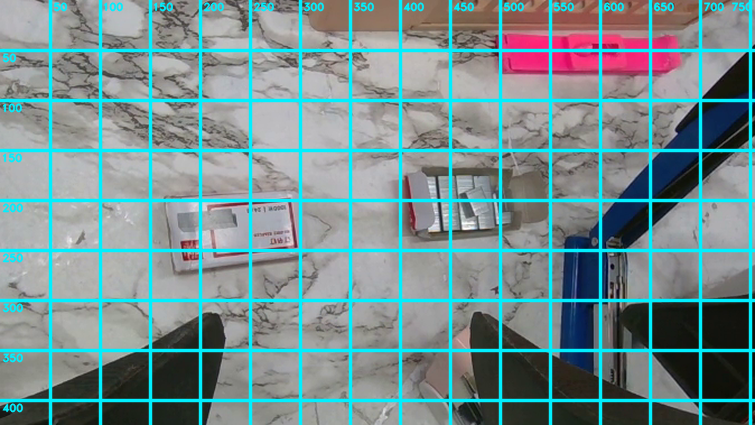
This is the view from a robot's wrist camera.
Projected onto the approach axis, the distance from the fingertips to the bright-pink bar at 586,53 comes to 24.7 centimeters.
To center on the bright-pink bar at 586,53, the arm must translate right.
